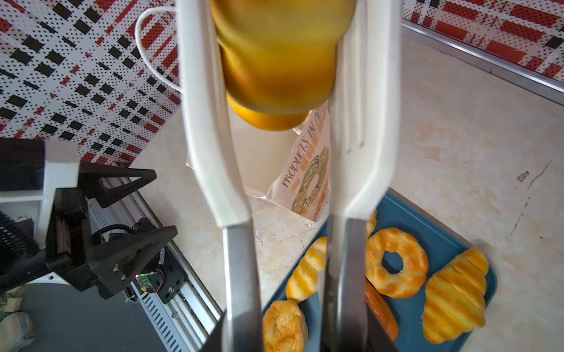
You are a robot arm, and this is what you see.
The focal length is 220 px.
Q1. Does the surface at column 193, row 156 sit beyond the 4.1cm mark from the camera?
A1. yes

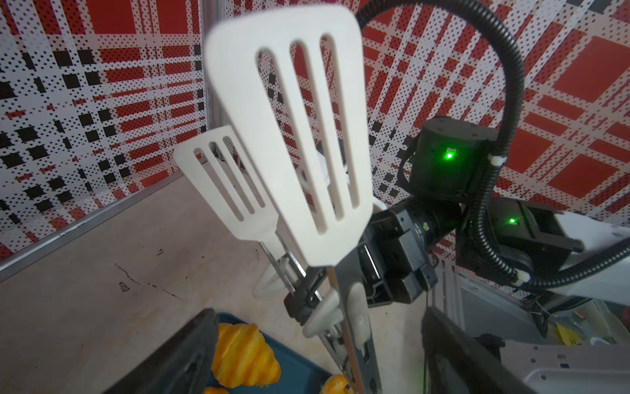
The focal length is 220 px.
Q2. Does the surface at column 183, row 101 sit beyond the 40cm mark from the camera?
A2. yes

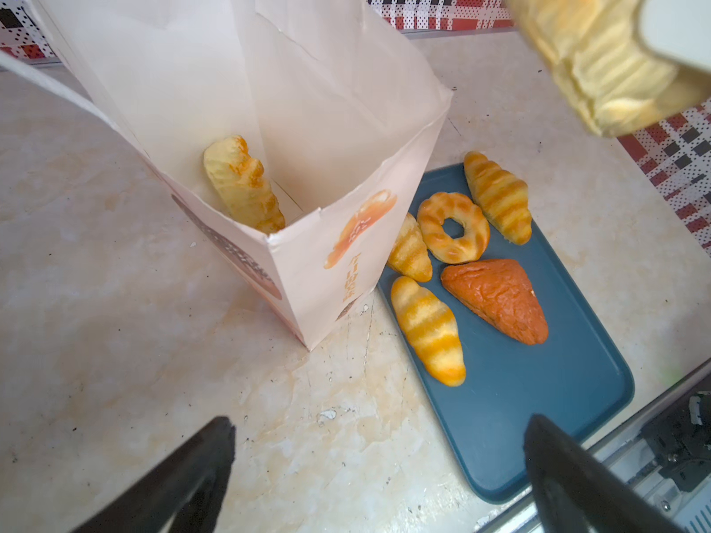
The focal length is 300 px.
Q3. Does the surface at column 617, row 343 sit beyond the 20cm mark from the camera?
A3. yes

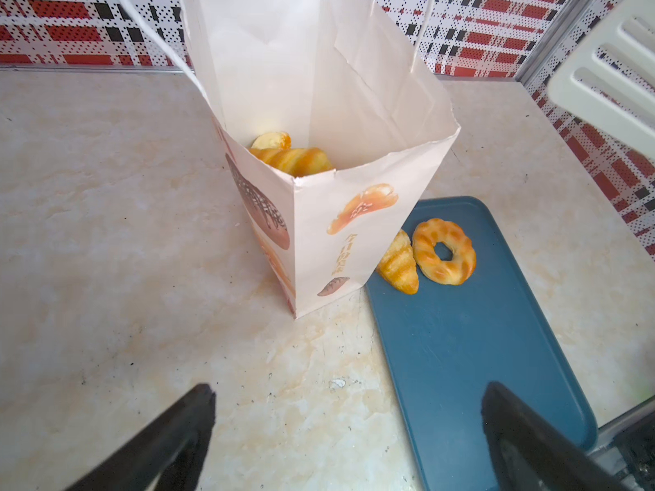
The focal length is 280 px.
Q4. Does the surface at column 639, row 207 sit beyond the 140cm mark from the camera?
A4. no

